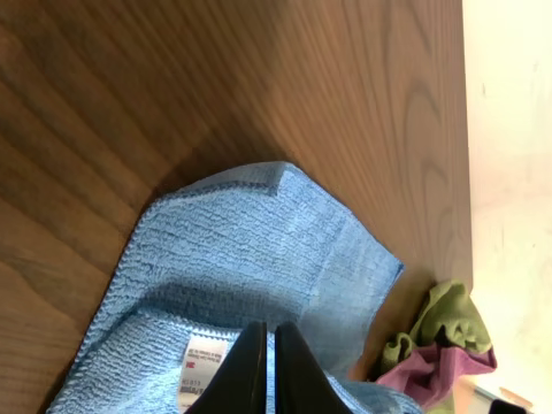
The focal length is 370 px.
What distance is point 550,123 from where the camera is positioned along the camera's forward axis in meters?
0.408

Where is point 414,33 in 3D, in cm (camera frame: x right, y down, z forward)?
(10.2, -12.7, 27.4)

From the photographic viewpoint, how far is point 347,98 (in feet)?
0.765

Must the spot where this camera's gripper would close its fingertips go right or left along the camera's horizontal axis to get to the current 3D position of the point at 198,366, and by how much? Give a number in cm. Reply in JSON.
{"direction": "left", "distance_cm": 3.0}

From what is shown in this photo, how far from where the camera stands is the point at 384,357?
461 millimetres

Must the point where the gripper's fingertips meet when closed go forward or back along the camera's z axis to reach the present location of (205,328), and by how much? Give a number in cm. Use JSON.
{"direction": "forward", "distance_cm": 6.0}

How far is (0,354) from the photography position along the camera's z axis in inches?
4.74

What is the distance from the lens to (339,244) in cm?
27.3

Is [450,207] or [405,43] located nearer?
[405,43]

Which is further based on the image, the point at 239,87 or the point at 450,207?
the point at 450,207

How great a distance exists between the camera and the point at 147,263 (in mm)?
150

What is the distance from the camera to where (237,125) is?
170 mm

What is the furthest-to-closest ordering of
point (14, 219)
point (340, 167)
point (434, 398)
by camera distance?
point (434, 398) → point (340, 167) → point (14, 219)

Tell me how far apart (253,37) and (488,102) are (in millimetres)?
361

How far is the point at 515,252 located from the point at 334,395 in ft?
2.457

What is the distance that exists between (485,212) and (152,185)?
60.9 centimetres

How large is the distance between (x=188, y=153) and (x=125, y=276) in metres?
0.055

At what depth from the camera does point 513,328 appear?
1019 millimetres

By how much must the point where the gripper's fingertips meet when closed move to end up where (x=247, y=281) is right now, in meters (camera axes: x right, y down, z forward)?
(-0.013, 0.007, 0.110)

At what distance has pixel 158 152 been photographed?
14.2 cm

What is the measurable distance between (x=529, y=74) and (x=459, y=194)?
0.202 m

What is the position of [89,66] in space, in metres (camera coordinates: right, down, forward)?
(-0.058, -0.044, 0.114)

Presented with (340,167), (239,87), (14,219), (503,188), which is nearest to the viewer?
(14,219)

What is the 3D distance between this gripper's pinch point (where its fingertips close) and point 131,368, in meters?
0.077

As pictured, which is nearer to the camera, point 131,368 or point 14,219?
point 14,219

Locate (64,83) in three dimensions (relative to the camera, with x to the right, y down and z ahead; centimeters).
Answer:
(-6.4, -3.7, 11.1)

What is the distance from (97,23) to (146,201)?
6.4 cm
